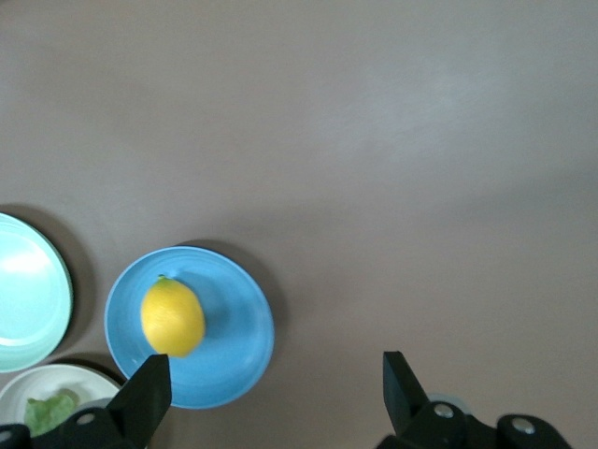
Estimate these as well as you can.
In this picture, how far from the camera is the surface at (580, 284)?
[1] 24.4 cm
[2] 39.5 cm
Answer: [2]
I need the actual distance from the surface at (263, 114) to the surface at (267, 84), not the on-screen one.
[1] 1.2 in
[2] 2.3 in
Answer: [1]
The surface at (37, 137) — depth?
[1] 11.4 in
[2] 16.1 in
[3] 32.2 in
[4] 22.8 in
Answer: [2]
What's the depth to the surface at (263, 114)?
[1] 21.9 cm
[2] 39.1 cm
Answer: [2]
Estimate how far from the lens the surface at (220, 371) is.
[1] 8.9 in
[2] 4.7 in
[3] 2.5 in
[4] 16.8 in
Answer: [4]
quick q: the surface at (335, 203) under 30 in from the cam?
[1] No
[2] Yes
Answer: [2]
